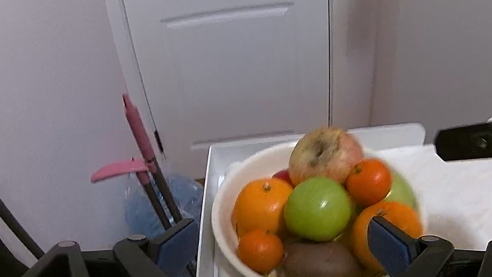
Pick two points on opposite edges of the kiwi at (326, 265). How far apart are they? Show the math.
True span ~ 6.0 cm
Edge pixels: (281, 266), (359, 265)
Span in pixels = sqrt((359 - 281)**2 + (266 - 265)**2) = 78 px
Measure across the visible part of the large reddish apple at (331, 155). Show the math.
True span ~ 6.6 cm
Edge pixels: (290, 157), (363, 154)
Span in pixels = sqrt((363 - 290)**2 + (157 - 154)**2) = 73 px
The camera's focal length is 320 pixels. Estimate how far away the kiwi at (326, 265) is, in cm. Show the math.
Depth = focal length * true span / span in pixels = 320 * 6.0 / 78 = 24.6 cm
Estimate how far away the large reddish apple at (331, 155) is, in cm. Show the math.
Depth = focal length * true span / span in pixels = 320 * 6.6 / 73 = 28.9 cm
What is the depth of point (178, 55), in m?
1.143
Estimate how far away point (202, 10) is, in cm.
105.7
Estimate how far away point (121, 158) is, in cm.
107.6
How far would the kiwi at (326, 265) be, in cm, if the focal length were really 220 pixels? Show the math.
Depth = focal length * true span / span in pixels = 220 * 6.0 / 78 = 16.9 cm
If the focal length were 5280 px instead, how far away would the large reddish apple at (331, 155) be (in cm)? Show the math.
Depth = focal length * true span / span in pixels = 5280 * 6.6 / 73 = 477.4 cm
